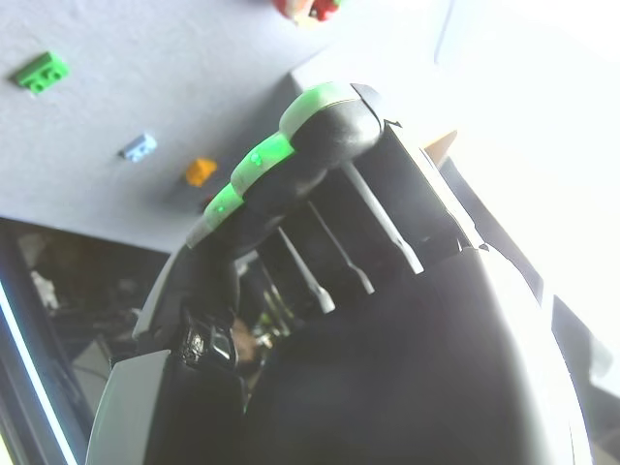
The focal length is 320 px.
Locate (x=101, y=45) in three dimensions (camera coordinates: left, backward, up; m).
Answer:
(0.182, -0.247, 0.160)

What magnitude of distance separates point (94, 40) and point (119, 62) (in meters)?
0.026

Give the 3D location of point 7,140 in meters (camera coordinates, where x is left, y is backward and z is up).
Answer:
(0.281, -0.268, 0.092)

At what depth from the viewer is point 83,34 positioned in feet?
0.765

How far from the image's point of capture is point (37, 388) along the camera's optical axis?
472mm

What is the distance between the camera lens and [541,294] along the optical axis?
0.633 meters

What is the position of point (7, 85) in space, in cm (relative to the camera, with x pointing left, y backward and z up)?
(24.6, -23.2, 12.2)

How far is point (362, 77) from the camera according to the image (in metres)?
0.372

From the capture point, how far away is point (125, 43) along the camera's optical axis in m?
0.256

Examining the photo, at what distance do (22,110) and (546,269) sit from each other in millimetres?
798

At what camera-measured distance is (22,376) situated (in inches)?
18.22

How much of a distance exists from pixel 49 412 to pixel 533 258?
0.886 metres

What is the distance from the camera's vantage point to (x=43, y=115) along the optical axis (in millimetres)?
269

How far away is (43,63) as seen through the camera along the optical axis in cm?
22.9

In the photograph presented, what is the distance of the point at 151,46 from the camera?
0.270 metres
